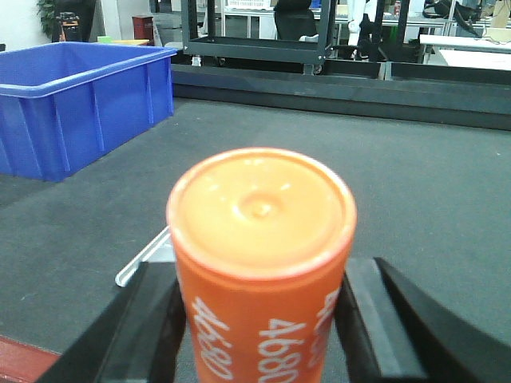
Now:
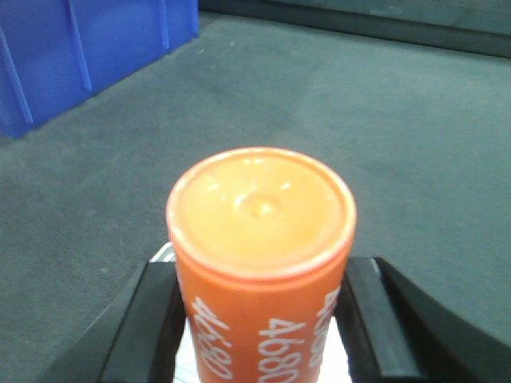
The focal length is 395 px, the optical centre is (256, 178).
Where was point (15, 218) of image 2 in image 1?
[72, 220]
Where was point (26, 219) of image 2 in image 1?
[79, 221]
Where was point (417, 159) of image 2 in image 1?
hidden
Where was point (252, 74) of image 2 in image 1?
[214, 137]
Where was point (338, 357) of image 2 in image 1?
hidden
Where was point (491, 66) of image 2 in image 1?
[377, 124]
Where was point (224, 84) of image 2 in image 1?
[195, 143]
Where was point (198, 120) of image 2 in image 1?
[179, 165]
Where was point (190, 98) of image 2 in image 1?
[172, 153]
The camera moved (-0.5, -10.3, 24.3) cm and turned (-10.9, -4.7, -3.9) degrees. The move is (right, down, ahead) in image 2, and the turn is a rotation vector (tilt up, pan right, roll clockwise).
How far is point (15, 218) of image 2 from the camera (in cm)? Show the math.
Same point in image 1: (72, 220)
Lens distortion: small
Corrected for the turn = (72, 220) rotated by (10.9, 4.7, 3.9) degrees = (110, 133)
Shift in x = 110 − 15 = 95 px
Pixels from centre = 110 − 256 = -146 px
Depth = (focal length × move right − pixels from centre × move ahead) ÷ shift = (395 × (-0.5) − (-146) × 24.3) ÷ 95 = (-197.5 − (-3547.8)) ÷ 95 = 3350.3 ÷ 95 = 35.3 cm
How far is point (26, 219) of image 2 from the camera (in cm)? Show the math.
Same point in image 1: (79, 221)
Lens distortion: small
Corrected for the turn = (79, 221) rotated by (10.9, 4.7, 3.9) degrees = (117, 135)
Shift in x = 117 − 26 = 91 px
Pixels from centre = 117 − 256 = -139 px
Depth = (focal length × move right − pixels from centre × move ahead) ÷ shift = (395 × (-0.5) − (-139) × 24.3) ÷ 91 = (-197.5 − (-3377.7)) ÷ 91 = 3180.2 ÷ 91 = 34.9 cm
